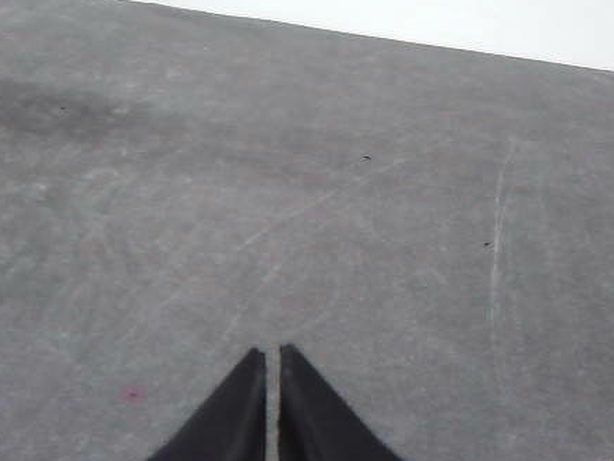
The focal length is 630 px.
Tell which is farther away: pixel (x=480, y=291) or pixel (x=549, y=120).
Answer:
Pixel (x=549, y=120).
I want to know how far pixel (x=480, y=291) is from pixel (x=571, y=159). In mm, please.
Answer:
Roughly 212 mm.
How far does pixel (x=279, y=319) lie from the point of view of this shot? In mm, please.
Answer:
Roughly 304 mm.
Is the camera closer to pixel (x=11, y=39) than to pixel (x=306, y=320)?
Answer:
No.
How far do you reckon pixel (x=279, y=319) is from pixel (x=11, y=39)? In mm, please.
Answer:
Roughly 414 mm.
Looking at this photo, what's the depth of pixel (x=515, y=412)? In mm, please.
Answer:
Roughly 279 mm.
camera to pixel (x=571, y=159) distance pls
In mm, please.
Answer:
Roughly 504 mm.
